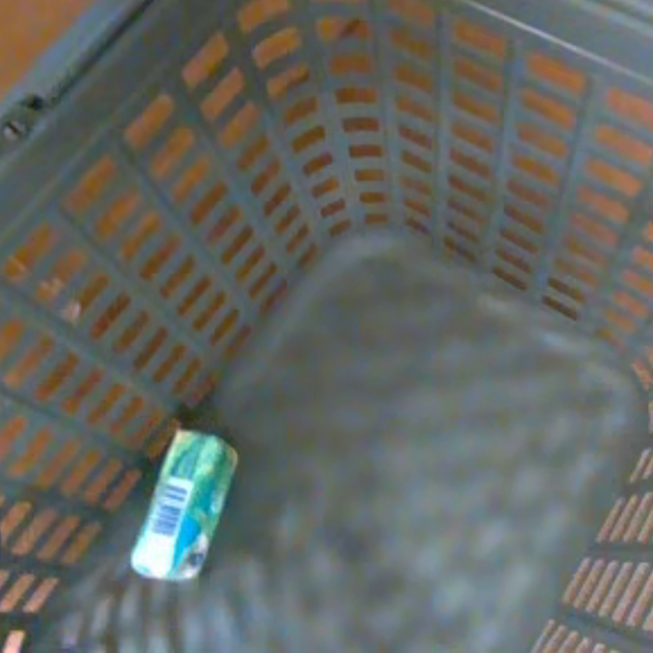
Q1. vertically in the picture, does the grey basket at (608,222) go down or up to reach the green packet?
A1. down

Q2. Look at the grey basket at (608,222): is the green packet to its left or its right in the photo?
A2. left

